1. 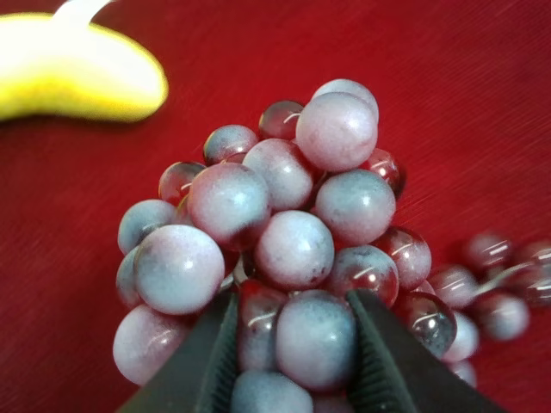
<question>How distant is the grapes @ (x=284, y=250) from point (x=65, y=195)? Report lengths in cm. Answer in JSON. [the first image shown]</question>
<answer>{"result_cm": 18.4}</answer>
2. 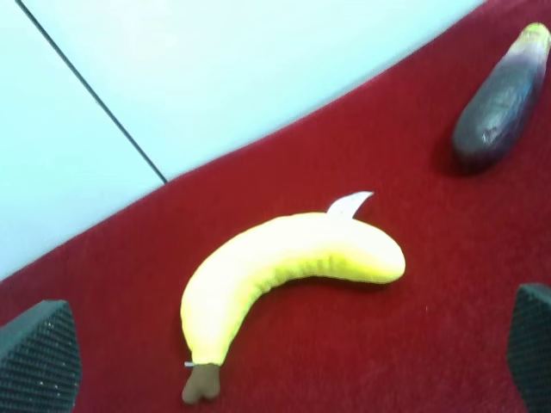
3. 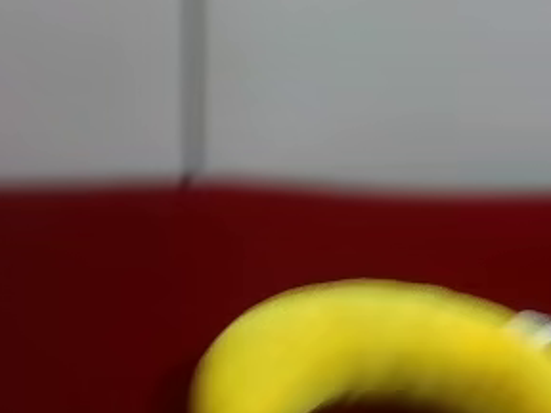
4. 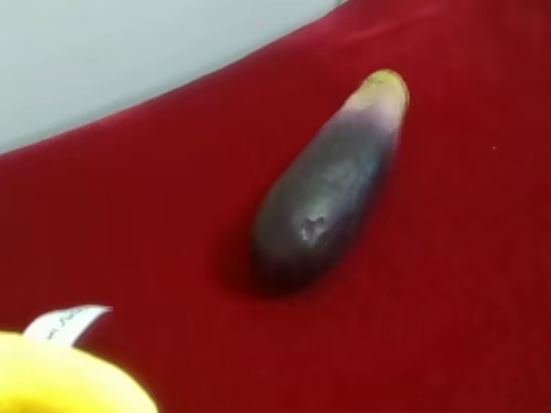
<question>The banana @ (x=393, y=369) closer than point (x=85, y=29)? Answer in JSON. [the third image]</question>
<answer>{"result": true}</answer>
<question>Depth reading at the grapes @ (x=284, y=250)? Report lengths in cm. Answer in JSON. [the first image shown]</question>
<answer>{"result_cm": 10.7}</answer>
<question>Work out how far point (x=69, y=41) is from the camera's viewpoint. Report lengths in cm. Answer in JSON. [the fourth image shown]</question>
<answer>{"result_cm": 53.6}</answer>
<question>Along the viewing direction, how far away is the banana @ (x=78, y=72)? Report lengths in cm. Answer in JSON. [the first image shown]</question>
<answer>{"result_cm": 24.0}</answer>
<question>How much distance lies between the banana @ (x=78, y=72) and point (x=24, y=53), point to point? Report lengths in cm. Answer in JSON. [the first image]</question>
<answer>{"result_cm": 2.5}</answer>
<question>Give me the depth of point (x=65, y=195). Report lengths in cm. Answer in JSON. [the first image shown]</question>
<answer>{"result_cm": 25.8}</answer>
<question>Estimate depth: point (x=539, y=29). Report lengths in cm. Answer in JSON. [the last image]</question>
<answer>{"result_cm": 60.7}</answer>
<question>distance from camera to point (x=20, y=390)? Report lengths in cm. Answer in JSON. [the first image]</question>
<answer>{"result_cm": 22.9}</answer>
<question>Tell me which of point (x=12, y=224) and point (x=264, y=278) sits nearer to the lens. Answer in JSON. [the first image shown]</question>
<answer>{"result": "point (x=264, y=278)"}</answer>
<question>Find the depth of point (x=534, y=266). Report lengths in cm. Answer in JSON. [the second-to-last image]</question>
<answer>{"result_cm": 57.7}</answer>
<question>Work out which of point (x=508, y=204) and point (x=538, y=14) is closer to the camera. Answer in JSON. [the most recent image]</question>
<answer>{"result": "point (x=508, y=204)"}</answer>
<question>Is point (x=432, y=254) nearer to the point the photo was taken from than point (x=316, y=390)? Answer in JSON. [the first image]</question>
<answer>{"result": false}</answer>
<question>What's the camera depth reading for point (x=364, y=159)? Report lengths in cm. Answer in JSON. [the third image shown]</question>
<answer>{"result_cm": 64.1}</answer>
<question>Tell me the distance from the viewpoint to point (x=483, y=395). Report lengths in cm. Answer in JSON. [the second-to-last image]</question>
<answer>{"result_cm": 46.7}</answer>
